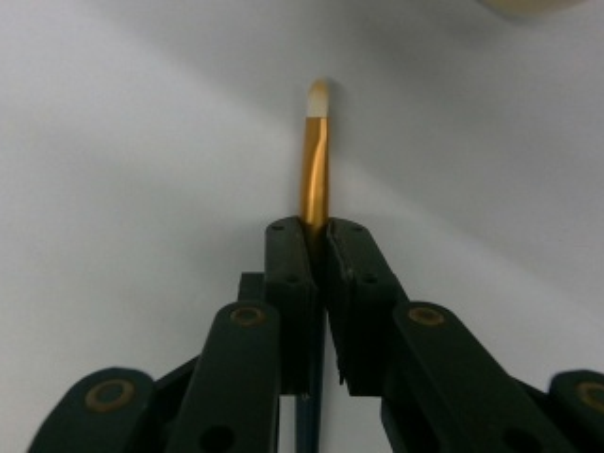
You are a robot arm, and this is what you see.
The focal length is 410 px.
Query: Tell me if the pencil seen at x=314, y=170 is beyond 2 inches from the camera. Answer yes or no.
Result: Yes
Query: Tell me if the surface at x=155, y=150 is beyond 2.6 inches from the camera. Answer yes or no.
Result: Yes
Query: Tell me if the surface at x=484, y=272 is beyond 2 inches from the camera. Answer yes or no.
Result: Yes
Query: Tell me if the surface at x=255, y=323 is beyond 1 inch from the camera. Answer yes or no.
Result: Yes
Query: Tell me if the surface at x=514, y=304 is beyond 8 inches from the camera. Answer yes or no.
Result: No
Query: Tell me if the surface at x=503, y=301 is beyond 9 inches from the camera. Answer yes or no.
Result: No
